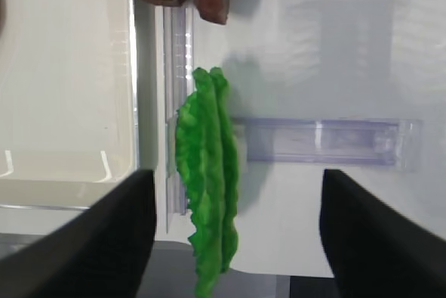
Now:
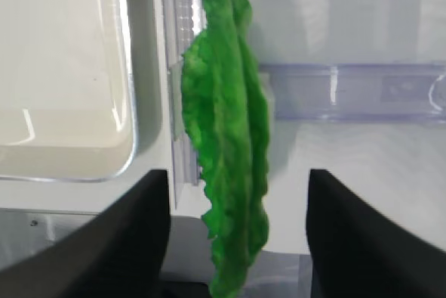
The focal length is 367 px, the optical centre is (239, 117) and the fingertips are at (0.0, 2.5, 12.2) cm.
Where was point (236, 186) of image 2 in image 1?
[213, 207]
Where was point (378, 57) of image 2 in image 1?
[328, 114]
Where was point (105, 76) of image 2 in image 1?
[114, 125]
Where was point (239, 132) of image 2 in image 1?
[216, 172]
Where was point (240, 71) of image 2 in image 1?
[218, 132]
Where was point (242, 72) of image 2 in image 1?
[220, 132]
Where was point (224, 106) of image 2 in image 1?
[207, 155]
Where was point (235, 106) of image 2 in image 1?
[214, 156]
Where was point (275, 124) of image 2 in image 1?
[247, 164]
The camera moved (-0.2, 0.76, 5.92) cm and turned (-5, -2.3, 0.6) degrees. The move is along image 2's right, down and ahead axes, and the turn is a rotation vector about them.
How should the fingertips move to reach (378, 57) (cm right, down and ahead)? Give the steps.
Same point in image 1: (328, 114)
Lens distortion: small
Without the rotation = (328, 114) rotated by (5, 2.3, -0.6) degrees = (344, 81)
Parallax in x = 344 - 378 = -34 px
Pixels from centre = 344 - 239 = 105 px
Depth = (focal length · move right - pixels from centre · move ahead) / parallax = (367 · (-0.2) - 105 · 5.92) / (-34) = (-73.4 - 621.6) / (-34) = -695 / (-34) = 20.4 cm
Right of the camera = (x - centre x) · depth / focal length = (378 - 239) · 20.4 / 367 = 7.7 cm
Down from the camera = (y - centre y) · depth / focal length = (57 - 117) · 20.4 / 367 = -3.3 cm
Offset = (right, down, depth) - fingertips = (7.7, -3.3, 20.4) - (0.0, 2.5, 12.2) = (7.7, -5.8, 8.2) cm
If I closed now, would that point be between the fingertips? no
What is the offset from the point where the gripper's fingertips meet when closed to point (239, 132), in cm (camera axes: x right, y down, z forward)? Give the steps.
Same point in image 1: (216, 172)
Lens distortion: small, but there's too little parallax to triangulate reliably
Depth ≈ 12.7 cm
Right of the camera = (x - centre x) · depth / focal length = (239 - 239) · 12.7 / 367 = 0.0 cm
Down from the camera = (y - centre y) · depth / focal length = (132 - 117) · 12.7 / 367 = 0.5 cm
Offset = (right, down, depth) - fingertips = (0.0, 0.5, 12.7) - (0.0, 2.5, 12.2) = (0.0, -2.0, 0.5) cm
If I closed now, would that point be between the fingertips? maybe
